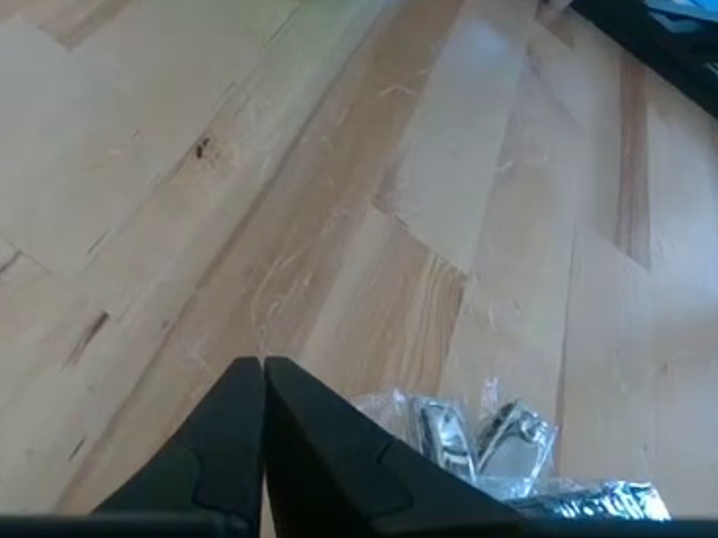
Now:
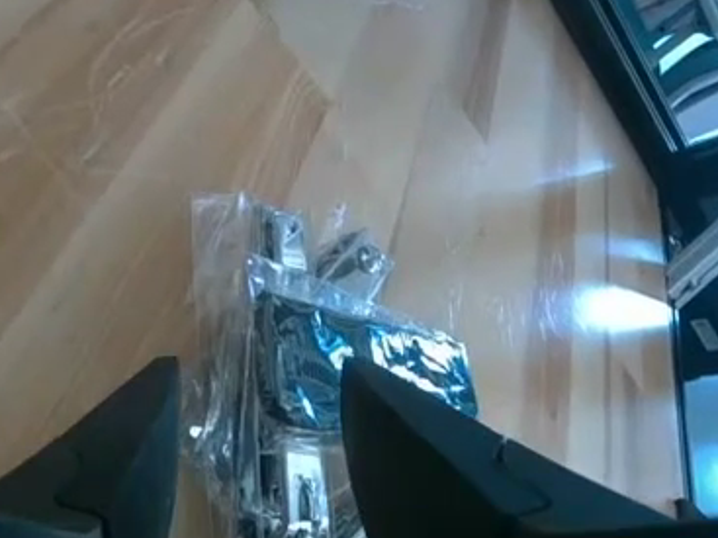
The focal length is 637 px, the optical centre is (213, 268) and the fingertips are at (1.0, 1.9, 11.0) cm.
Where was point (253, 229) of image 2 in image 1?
[410, 422]
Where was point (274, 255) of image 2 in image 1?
[434, 445]
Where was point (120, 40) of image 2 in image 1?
[271, 275]
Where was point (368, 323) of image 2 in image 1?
[539, 500]
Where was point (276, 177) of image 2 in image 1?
[426, 361]
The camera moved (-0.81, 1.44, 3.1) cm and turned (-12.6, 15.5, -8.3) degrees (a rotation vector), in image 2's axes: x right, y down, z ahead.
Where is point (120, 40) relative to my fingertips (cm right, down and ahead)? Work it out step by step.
Match in image 1: (271, 275)
Lens distortion: small
Without the rotation = (271, 275) rotated by (12.6, -15.5, 8.3) degrees = (105, 128)
Disparity in y = 128 - 40 = 88 px
Pixels from centre = 128 - 268 = -140 px
Depth = (focal length * move down - pixels from centre * move ahead) / disparity = (637 * 1.44 - (-140) * 3.1) / 88 = (917.28 - (-434)) / 88 = 1351.28 / 88 = 15.4 cm
Right of the camera = (x - centre x) * depth / focal length = (120 - 213) * 15.4 / 637 = -2.2 cm
Down from the camera = (y - centre y) * depth / focal length = (40 - 268) * 15.4 / 637 = -5.5 cm
Offset = (right, down, depth) - fingertips = (-2.2, -5.5, 15.4) - (1.0, 1.9, 11.0) = (-3.2, -7.4, 4.4) cm
Would closing now pinch that exact spot? no
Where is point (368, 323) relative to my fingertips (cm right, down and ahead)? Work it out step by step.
Match in image 1: (539, 500)
Lens distortion: small
Without the rotation = (539, 500) rotated by (12.6, -15.5, 8.3) degrees = (311, 365)
Disparity in x = 311 - 368 = -57 px
Pixels from centre = 311 - 213 = 98 px
Depth = (focal length * move right - pixels from centre * move ahead) / disparity = (637 * (-0.81) - 98 * 3.1) / (-57) = (-515.97 - 303.8) / (-57) = -819.77 / (-57) = 14.4 cm
Right of the camera = (x - centre x) * depth / focal length = (368 - 213) * 14.4 / 637 = 3.5 cm
Down from the camera = (y - centre y) * depth / focal length = (323 - 268) * 14.4 / 637 = 1.2 cm
Offset = (right, down, depth) - fingertips = (3.5, 1.2, 14.4) - (1.0, 1.9, 11.0) = (2.5, -0.7, 3.4) cm
Would closing now pinch that exact spot? no
